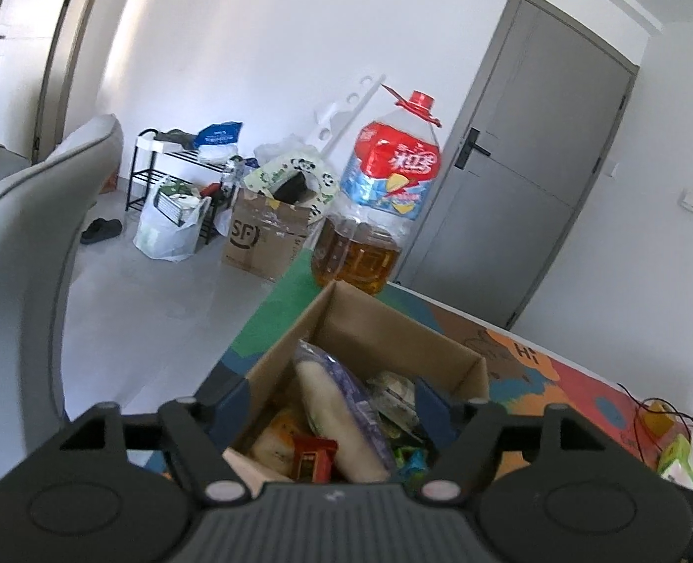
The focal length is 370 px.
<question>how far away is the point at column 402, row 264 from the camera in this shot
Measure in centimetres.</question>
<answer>211.2 centimetres</answer>
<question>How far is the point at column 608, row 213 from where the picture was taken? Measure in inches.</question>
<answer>60.0 inches</answer>
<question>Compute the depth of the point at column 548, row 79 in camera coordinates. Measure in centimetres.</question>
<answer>155.2 centimetres</answer>
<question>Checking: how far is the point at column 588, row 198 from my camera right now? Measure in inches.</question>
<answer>68.5 inches</answer>
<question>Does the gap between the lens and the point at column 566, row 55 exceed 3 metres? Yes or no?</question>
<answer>No</answer>
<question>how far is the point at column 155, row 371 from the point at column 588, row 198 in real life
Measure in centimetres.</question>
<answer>228.3 centimetres</answer>
